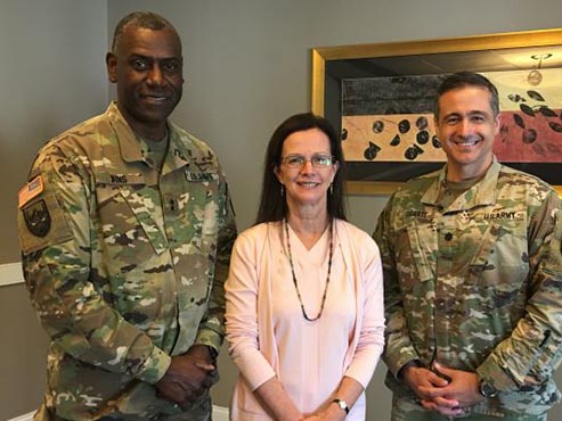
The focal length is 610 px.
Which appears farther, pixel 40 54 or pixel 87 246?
pixel 40 54

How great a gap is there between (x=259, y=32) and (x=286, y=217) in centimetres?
168

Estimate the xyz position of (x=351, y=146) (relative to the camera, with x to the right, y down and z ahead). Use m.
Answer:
(0.34, -0.31, 2.90)

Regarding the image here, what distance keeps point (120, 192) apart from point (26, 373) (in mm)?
2012

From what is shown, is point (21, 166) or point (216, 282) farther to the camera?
point (21, 166)

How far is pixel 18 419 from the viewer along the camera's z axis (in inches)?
124

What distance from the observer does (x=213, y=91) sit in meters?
3.26

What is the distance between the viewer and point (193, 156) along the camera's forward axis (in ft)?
5.85

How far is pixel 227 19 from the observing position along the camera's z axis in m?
3.21

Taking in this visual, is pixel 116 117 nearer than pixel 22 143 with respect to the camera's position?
Yes

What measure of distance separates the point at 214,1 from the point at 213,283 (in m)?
1.96

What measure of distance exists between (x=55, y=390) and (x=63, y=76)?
212 centimetres

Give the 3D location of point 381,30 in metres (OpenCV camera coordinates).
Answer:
(0.47, -0.84, 2.82)

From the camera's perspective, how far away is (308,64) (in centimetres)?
300

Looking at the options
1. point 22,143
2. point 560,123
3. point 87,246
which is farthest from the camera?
point 22,143

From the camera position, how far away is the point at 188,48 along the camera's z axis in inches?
131

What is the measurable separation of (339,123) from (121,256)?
159 centimetres

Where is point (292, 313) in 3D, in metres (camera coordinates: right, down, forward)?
(0.03, 0.27, 1.57)

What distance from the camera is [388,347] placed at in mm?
1759

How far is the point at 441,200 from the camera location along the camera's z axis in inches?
68.5

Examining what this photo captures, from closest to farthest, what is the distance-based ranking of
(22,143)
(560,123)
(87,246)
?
(87,246)
(560,123)
(22,143)

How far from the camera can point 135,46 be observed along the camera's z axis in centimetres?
160

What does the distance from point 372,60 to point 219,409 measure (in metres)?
1.99
